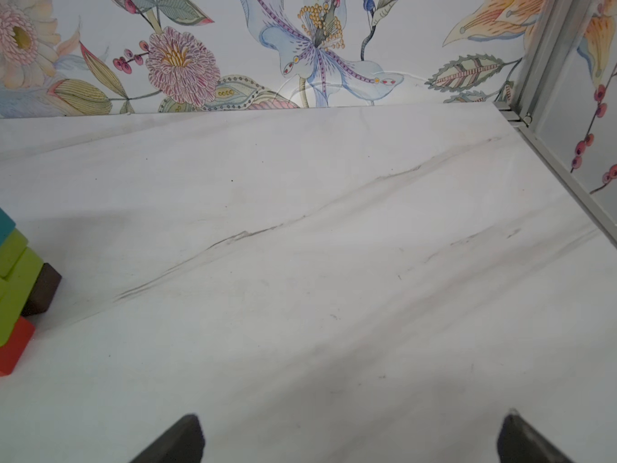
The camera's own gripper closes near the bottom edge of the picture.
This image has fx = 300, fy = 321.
**Along the approach direction, how far is the brown block past the fingertips? A rough figure will do.**
11 cm from the fingertips.

**Looking at the image, is the brown block situated on the gripper's left or right?**
Pretty sure it's left.

